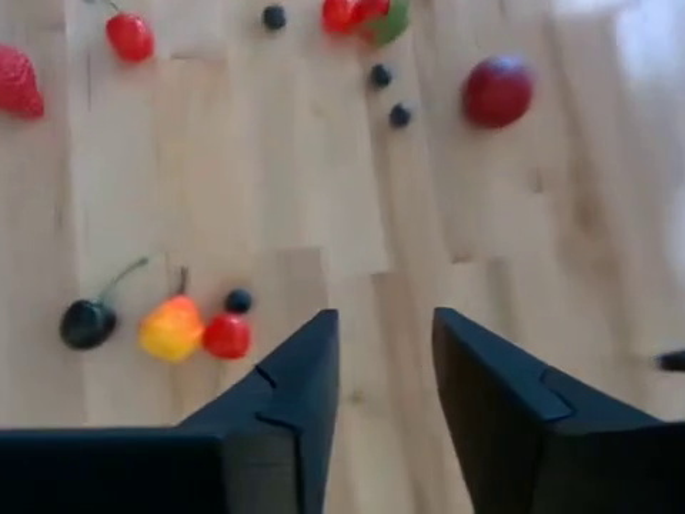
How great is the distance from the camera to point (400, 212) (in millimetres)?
305

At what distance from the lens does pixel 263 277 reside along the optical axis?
27.4 cm

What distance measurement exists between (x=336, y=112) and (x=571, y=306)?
0.213 metres

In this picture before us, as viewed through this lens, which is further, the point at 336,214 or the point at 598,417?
the point at 336,214

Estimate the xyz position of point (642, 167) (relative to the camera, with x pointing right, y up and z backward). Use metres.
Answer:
(0.242, 0.072, -0.369)

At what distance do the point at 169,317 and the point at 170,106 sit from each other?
0.127 metres

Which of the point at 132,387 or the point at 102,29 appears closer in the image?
the point at 132,387

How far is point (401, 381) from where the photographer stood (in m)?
0.286

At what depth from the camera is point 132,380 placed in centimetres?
24.6

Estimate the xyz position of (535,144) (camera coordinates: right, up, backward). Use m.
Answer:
(0.144, 0.083, -0.344)

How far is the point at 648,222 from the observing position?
0.361 metres

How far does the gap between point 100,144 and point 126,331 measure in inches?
4.15

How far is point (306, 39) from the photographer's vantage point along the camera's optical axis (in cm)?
30.7

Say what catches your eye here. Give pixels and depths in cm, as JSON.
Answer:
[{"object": "dark cherry", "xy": [89, 321], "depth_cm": 22.8}, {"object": "red berry", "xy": [226, 336], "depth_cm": 24.5}, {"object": "orange fruit", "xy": [171, 331], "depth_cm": 23.2}]

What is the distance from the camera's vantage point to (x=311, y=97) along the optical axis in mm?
301

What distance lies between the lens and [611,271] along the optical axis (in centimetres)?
34.3

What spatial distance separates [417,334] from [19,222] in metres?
0.232
